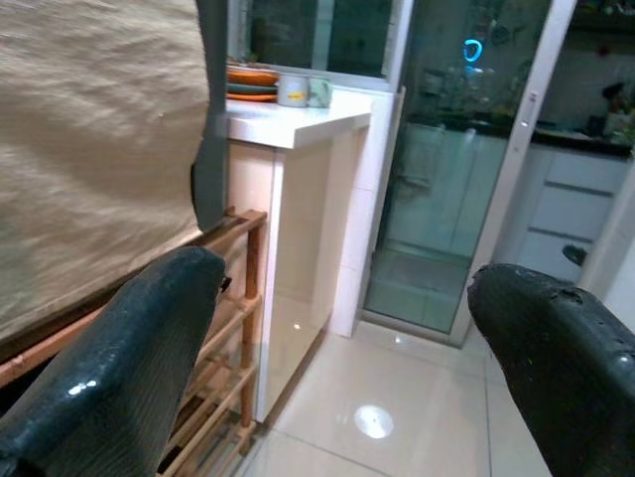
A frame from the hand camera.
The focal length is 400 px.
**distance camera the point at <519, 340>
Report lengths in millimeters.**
83

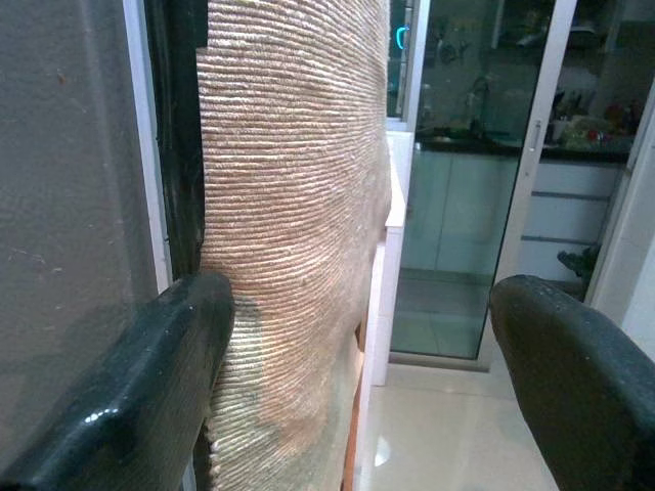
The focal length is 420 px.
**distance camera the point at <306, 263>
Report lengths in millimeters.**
130

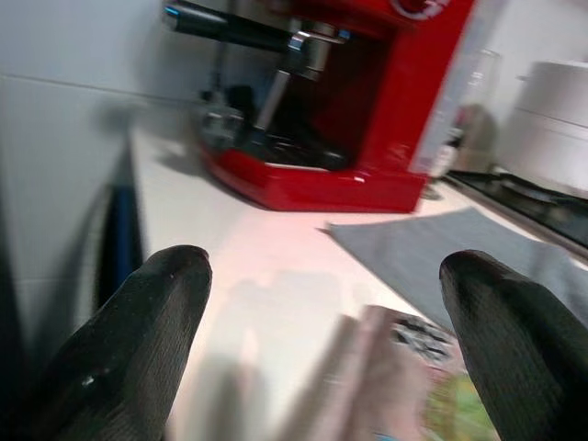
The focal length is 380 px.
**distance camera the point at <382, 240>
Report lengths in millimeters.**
363

